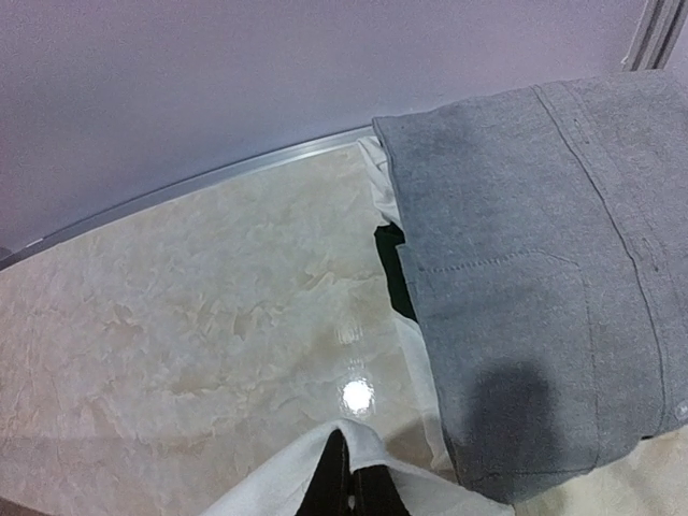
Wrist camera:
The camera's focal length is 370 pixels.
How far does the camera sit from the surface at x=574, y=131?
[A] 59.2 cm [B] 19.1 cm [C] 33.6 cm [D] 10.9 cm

[B] 19.1 cm

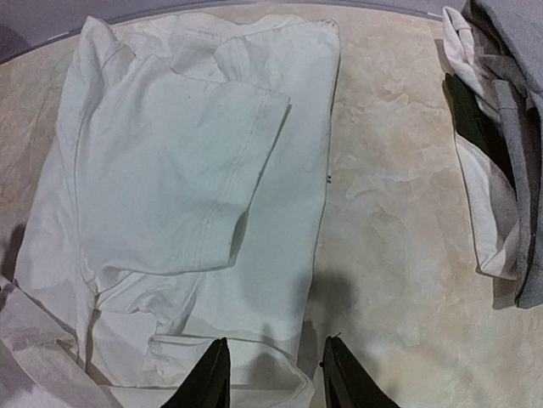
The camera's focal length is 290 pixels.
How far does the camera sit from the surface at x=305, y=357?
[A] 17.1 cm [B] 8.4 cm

[A] 17.1 cm

